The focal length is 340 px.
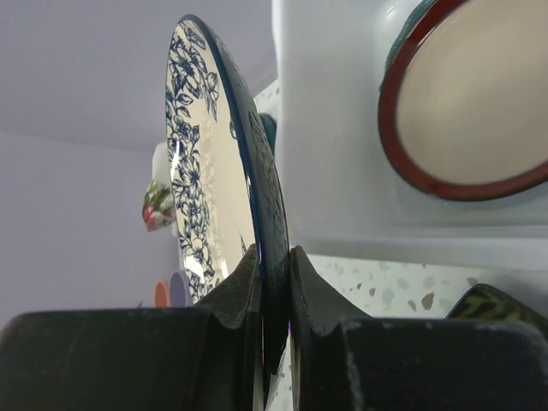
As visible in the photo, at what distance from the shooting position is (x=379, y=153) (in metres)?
0.381

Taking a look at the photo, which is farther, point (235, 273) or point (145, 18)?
point (145, 18)

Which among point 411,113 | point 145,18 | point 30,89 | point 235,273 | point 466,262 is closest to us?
point 235,273

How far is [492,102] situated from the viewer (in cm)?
27.0

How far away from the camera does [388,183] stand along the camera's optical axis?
0.383 meters

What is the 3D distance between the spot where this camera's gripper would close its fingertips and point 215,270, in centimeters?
11.3

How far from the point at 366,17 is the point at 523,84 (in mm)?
193

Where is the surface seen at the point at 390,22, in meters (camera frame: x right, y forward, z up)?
(0.124, 0.378, 0.213)

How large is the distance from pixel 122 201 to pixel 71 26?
20.23 inches

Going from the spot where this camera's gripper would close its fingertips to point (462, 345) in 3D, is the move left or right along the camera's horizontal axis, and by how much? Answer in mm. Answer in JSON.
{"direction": "right", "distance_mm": 19}

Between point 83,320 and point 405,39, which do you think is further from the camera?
point 405,39

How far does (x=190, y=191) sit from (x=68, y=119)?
629mm

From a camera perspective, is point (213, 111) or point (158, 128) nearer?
point (213, 111)

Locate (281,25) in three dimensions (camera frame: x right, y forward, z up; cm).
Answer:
(0.0, 32.2, 17.9)

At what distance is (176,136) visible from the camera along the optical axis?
0.255 meters

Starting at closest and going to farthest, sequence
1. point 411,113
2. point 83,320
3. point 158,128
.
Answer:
point 83,320
point 411,113
point 158,128

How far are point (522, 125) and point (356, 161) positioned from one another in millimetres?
149

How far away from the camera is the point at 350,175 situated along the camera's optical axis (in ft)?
1.155

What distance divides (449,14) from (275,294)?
1.078 ft

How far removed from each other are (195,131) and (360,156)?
7.68 inches

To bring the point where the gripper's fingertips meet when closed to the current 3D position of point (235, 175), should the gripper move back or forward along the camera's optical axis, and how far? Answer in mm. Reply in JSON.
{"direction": "forward", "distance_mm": 53}

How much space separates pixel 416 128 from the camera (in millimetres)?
327

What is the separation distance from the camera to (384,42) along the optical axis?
386 mm

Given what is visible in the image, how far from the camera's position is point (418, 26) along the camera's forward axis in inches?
12.87

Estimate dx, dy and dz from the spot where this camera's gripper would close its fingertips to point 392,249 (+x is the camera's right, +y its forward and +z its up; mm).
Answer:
(74, 70, -7)

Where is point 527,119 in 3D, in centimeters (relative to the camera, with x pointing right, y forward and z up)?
(18.4, 24.9, 6.8)

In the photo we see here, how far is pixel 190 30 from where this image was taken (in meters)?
0.157
